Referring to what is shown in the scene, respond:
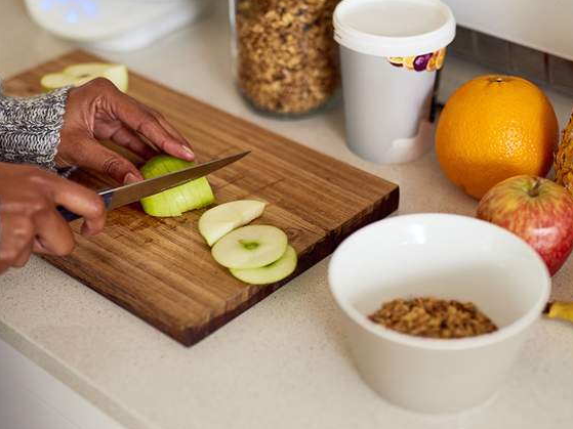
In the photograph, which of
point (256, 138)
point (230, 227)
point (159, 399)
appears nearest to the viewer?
point (159, 399)

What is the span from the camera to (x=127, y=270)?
0.81m

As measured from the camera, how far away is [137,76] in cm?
114

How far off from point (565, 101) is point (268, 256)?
0.47m

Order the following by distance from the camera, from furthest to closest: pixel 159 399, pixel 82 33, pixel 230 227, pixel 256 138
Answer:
pixel 82 33, pixel 256 138, pixel 230 227, pixel 159 399

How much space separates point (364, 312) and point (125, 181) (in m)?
0.29

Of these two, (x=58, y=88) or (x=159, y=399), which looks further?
(x=58, y=88)

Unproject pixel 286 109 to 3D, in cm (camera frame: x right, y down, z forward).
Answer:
(0, -13, 106)

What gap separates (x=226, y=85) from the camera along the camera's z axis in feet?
3.78

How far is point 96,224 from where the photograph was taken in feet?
2.53

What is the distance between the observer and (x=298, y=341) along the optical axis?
2.52ft

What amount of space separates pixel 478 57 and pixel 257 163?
33 centimetres

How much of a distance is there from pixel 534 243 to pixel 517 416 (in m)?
0.15

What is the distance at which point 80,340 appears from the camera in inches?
30.4

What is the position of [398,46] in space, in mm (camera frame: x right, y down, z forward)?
(115, -173, 902)

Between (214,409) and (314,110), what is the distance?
1.56ft

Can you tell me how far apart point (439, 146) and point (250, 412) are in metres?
0.37

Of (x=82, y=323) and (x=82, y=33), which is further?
(x=82, y=33)

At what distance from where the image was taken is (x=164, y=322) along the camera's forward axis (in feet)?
2.50

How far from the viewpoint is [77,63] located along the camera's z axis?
1.16 meters

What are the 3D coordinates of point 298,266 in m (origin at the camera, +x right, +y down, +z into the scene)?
(0.01, 0.05, 0.83)

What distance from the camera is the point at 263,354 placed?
754 mm

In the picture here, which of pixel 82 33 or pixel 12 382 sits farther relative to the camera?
pixel 82 33
